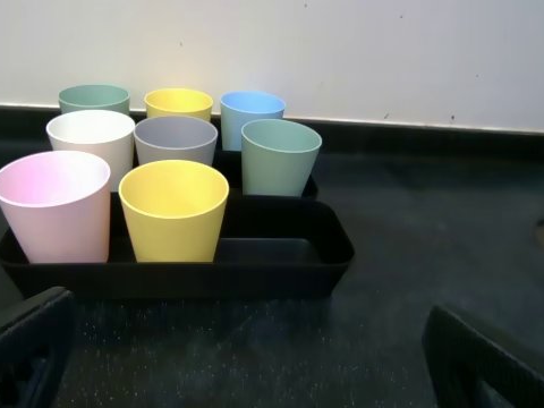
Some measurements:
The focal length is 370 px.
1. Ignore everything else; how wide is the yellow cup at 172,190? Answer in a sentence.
That'd be about 2.7 inches.
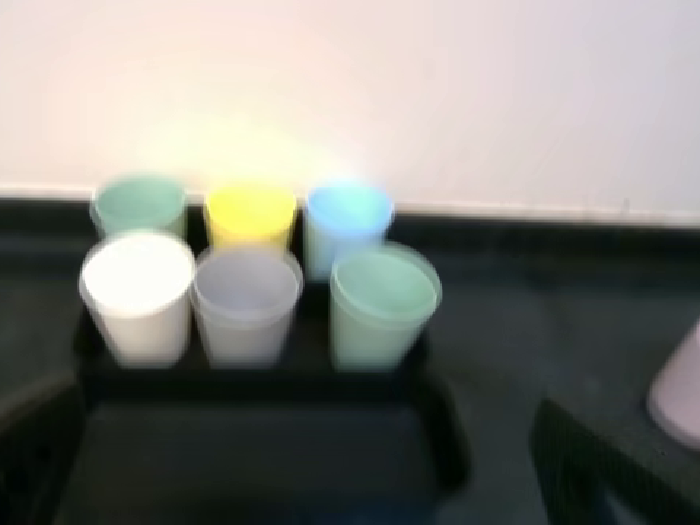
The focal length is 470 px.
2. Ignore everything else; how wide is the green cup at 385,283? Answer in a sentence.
That'd be about 3.0 inches.
